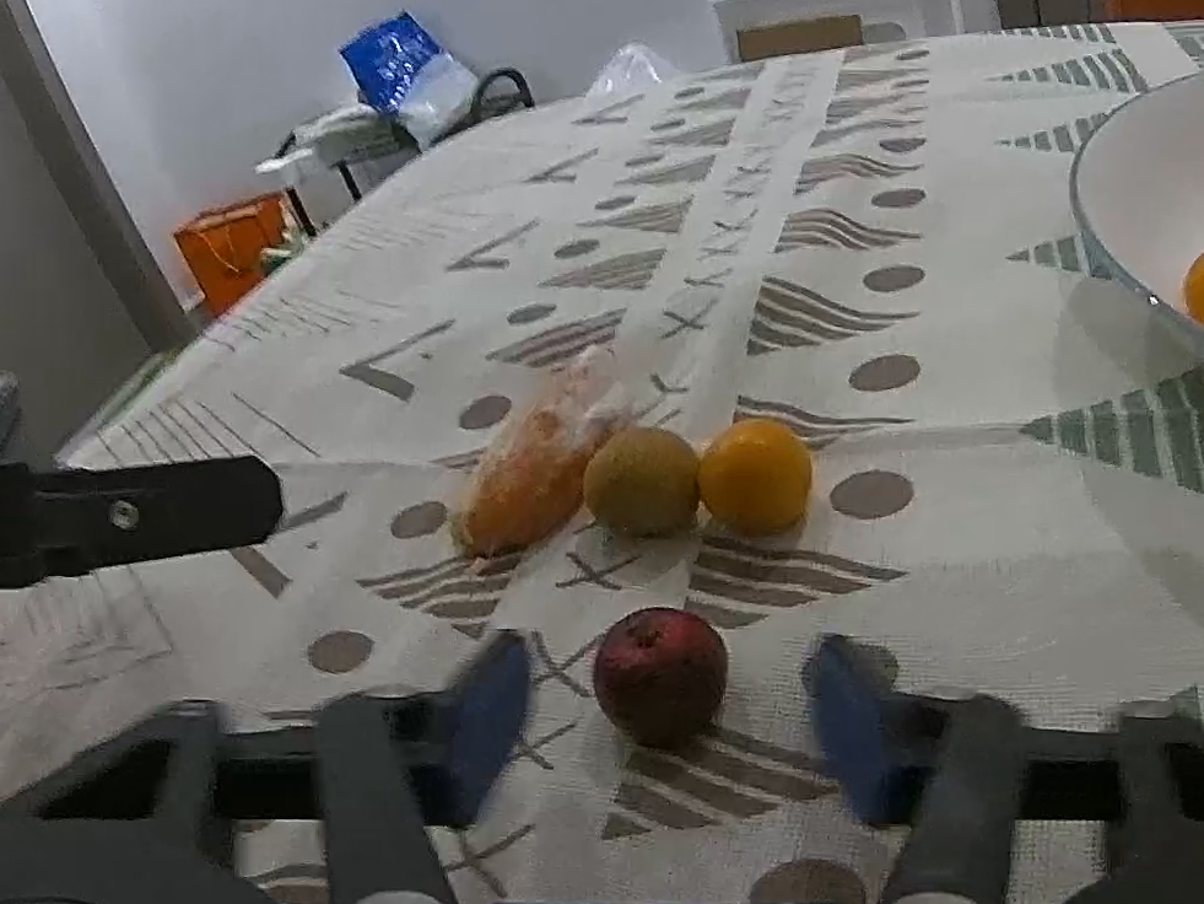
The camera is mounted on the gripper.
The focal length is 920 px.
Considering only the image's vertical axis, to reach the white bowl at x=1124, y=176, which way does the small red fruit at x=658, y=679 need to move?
Up
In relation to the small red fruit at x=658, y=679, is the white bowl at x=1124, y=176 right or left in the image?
Right
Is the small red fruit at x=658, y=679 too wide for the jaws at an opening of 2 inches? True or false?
False
